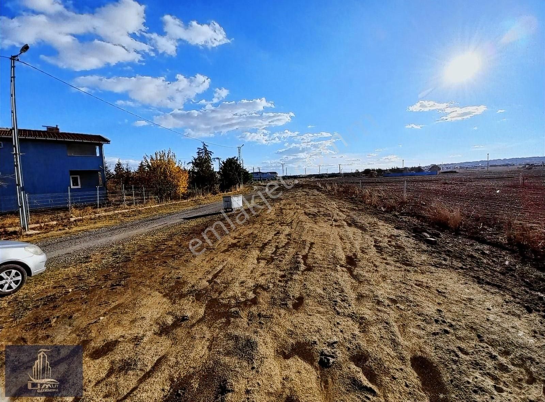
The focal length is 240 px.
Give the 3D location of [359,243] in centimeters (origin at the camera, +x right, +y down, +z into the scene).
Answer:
(239, 116, 661)

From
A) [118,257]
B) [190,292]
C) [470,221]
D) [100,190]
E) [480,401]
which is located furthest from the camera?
[100,190]

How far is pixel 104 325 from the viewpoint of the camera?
3.27 meters

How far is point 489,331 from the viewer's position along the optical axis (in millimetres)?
2869

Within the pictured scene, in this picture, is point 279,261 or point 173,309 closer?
point 173,309

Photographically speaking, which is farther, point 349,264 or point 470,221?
point 470,221

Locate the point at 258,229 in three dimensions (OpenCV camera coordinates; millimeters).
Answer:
(-502, 1023, 8797)

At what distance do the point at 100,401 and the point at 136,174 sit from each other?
24999 mm

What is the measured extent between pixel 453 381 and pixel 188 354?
8.56ft

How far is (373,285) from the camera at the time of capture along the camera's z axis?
4133mm

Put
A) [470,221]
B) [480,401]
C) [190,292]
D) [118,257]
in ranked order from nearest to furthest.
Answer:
[480,401], [190,292], [118,257], [470,221]

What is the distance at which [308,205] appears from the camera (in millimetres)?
14688

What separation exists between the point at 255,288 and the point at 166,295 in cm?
151

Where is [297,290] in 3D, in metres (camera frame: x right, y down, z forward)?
(0.41, 1.50, 4.05)

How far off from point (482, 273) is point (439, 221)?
414 centimetres

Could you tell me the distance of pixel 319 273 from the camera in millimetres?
4715

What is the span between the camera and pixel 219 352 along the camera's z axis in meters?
2.66

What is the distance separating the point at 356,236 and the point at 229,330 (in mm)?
5260

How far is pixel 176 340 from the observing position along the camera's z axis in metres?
2.89

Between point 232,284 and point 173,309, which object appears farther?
point 232,284

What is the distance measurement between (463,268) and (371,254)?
1.71 meters

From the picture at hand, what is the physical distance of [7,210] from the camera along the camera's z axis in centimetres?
1596

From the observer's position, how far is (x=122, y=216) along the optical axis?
13750 mm
